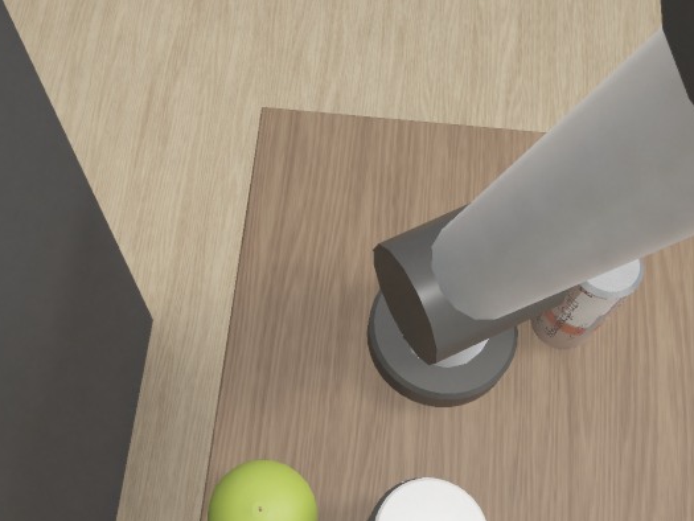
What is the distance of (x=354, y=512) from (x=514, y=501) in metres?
0.129

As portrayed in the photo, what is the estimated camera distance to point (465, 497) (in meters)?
0.618

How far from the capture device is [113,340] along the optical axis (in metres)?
1.290

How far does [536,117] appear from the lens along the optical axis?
1762 millimetres

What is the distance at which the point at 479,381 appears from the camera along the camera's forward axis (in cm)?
74.0

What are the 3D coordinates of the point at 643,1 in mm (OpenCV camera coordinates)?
(598, -524, 1878)

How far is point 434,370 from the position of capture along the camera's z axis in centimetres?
74.2

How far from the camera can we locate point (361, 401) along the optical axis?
2.508 feet

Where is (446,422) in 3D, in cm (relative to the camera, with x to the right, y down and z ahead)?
(8.2, 13.5, 76.1)

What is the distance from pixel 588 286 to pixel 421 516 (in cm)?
20.7

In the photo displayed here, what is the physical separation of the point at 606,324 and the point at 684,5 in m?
0.584

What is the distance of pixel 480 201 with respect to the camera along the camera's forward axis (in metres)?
0.509

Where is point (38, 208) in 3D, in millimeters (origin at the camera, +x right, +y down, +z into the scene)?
(-321, -54, 913)

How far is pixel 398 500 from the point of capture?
2.018 feet

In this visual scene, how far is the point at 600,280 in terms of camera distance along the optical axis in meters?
0.671
